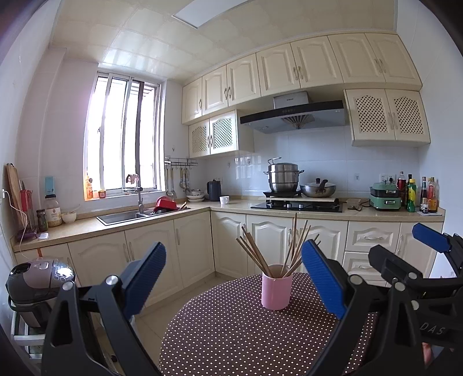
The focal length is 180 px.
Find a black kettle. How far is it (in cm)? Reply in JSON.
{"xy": [214, 189], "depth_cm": 205.8}
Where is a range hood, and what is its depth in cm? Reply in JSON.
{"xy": [293, 112], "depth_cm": 121.5}
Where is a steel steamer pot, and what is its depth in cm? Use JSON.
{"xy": [283, 175], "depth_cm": 147.4}
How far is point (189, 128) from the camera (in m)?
2.180
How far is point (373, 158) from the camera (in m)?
1.260
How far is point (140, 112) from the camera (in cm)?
168.3
